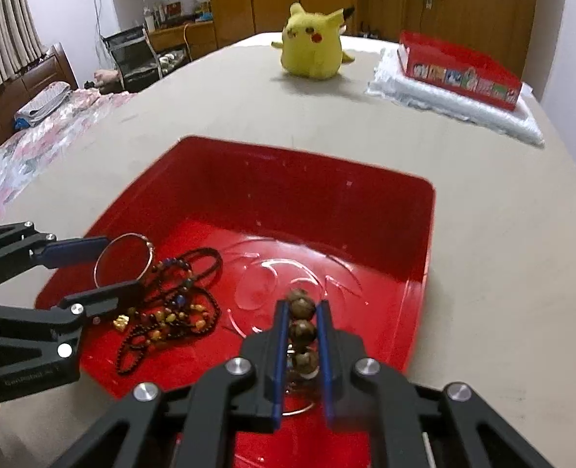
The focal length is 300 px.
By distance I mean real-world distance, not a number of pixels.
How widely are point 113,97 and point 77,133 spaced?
1.489ft

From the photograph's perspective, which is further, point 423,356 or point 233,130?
point 233,130

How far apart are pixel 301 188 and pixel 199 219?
111mm

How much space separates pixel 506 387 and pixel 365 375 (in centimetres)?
18.6

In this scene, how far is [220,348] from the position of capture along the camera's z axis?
210mm

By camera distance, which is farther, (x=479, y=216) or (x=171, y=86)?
(x=171, y=86)

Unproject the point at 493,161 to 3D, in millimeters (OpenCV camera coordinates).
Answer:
(295, -107, 348)

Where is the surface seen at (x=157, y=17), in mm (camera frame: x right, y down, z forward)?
(-1386, -2241, 2268)

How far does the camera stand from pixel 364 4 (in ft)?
5.15

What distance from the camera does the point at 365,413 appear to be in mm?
66

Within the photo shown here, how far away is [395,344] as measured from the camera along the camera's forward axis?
187 millimetres

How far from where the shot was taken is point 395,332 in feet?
0.67

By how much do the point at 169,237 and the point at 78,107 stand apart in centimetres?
211.7

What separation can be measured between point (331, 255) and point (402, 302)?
0.07 meters

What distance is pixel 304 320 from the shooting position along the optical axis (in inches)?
4.69

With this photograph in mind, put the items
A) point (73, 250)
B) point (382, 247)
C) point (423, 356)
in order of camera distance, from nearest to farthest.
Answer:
1. point (73, 250)
2. point (423, 356)
3. point (382, 247)

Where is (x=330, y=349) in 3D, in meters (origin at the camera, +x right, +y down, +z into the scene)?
(0.013, 0.037, 0.090)

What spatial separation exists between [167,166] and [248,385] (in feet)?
0.84

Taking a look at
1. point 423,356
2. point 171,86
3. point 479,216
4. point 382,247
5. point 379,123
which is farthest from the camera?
point 171,86

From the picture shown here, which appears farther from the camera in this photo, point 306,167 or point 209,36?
point 209,36

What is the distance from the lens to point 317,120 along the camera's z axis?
0.42 metres

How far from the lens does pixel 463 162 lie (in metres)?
0.34

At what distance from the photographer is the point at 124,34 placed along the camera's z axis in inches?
63.66
